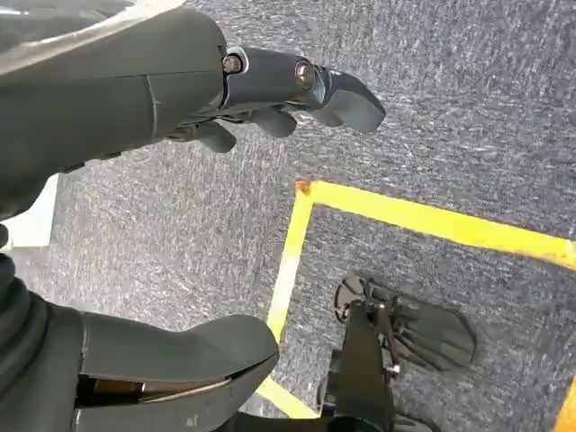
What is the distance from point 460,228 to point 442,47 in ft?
0.91

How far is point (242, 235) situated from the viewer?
85.1cm

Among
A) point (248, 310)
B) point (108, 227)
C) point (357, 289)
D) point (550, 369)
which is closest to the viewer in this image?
point (550, 369)

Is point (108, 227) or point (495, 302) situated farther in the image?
point (108, 227)

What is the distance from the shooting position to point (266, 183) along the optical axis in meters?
0.81

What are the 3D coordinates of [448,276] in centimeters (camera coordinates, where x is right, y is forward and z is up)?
(24.0, 58.5, -9.1)

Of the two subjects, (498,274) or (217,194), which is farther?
(217,194)

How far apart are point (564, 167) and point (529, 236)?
0.10 metres

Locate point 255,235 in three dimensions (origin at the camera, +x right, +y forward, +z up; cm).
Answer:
(-7.1, 82.7, -4.2)

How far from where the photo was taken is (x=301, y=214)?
2.465 ft

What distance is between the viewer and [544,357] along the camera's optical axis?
512 mm

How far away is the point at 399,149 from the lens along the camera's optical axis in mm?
633

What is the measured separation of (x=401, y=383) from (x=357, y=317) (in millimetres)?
162

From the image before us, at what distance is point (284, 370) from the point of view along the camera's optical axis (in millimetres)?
772

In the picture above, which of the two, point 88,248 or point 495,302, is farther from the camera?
point 88,248

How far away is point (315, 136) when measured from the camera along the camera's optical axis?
0.73 metres

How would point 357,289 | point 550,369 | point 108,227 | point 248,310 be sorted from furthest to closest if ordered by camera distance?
1. point 108,227
2. point 248,310
3. point 357,289
4. point 550,369

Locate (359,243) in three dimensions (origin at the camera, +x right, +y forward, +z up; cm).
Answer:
(12.3, 67.4, -4.8)

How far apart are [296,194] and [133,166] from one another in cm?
60.2

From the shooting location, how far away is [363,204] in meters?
0.67

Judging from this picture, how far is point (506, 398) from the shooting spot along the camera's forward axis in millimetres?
538

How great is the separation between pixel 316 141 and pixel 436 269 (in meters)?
0.31

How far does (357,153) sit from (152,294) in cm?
71.0
